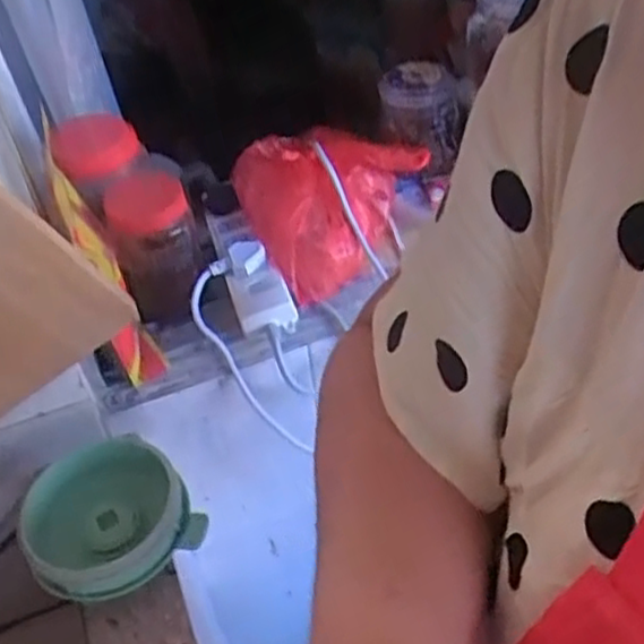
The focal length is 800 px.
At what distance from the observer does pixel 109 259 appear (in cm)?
67.4

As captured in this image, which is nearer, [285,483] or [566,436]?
[566,436]

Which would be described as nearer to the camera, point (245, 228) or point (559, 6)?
point (559, 6)

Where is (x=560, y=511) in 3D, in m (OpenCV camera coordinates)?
(0.073, 0.058, 0.245)

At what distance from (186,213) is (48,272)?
21.9cm

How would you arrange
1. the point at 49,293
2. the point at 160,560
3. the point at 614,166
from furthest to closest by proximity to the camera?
the point at 160,560
the point at 49,293
the point at 614,166

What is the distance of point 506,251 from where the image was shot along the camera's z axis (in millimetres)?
249

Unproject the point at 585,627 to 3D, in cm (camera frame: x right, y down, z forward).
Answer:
(7.7, 8.9, 23.4)

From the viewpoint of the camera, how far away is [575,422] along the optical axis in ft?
0.789

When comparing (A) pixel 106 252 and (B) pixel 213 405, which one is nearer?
(A) pixel 106 252

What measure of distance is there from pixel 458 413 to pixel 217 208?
1.955 feet

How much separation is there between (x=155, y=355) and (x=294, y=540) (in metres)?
0.363

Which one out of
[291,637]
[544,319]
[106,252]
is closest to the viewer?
[544,319]

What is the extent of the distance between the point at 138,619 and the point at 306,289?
1.056 ft

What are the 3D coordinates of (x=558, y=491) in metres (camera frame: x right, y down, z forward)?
(0.073, 0.052, 0.246)

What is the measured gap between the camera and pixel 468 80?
794 millimetres

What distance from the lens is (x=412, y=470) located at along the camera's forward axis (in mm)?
303

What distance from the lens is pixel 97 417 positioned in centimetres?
72.1

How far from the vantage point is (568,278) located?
0.759 feet

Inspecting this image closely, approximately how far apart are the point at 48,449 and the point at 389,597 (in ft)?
1.837

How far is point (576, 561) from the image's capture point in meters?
0.238

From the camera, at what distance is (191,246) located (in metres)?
0.742

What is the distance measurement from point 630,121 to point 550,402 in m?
0.087
